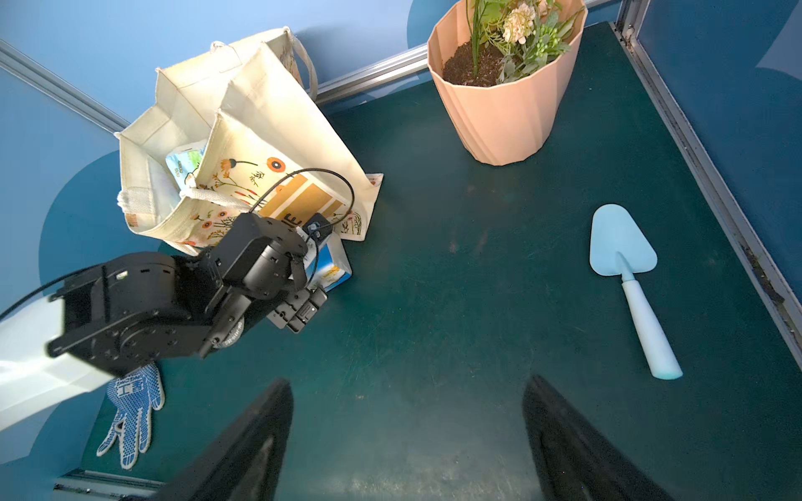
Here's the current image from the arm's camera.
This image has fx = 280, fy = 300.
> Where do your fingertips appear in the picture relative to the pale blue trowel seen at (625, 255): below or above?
Below.
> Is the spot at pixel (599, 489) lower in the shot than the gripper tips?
Yes.
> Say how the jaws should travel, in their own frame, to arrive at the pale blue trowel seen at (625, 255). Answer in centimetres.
Right 29.4 centimetres / down 9.9 centimetres / forward 26.2 centimetres.
